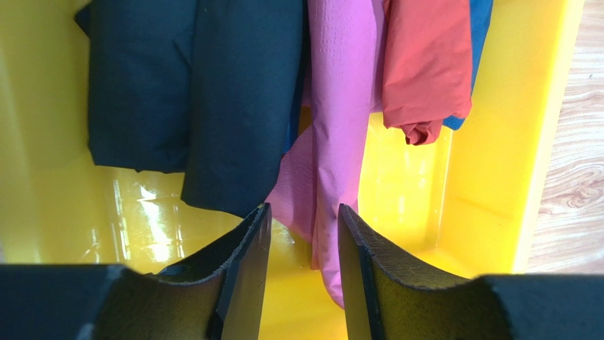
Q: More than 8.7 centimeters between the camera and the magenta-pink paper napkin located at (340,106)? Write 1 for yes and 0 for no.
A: 1
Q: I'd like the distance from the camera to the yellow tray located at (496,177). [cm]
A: 18.6 centimeters
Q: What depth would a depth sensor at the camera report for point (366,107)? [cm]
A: 14.4 centimeters
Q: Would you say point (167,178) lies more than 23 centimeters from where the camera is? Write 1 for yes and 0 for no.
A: 0
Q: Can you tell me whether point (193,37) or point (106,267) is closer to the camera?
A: point (106,267)
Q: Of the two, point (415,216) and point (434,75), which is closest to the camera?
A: point (434,75)
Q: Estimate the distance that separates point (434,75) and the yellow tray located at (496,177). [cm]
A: 8.2 centimeters
